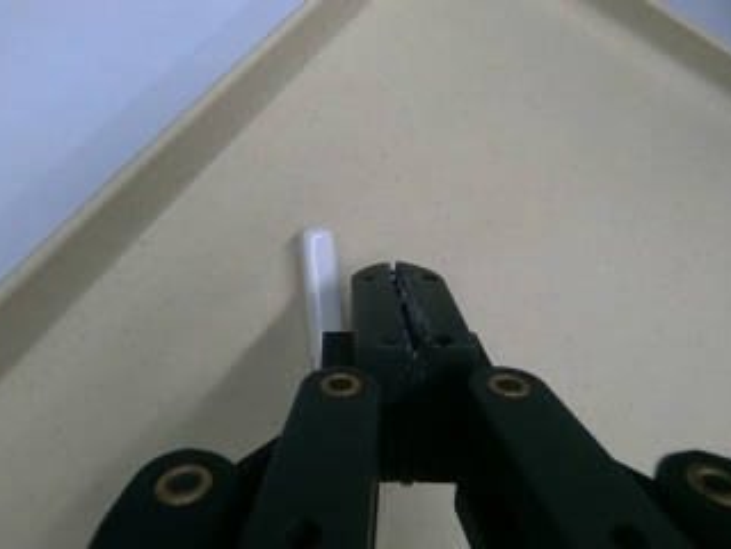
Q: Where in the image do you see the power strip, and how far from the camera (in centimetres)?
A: I don't see a power strip.
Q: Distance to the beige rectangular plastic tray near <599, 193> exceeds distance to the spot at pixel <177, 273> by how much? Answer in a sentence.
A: The difference in camera distance, the beige rectangular plastic tray near <599, 193> minus the spot at pixel <177, 273>, is 3.7cm.
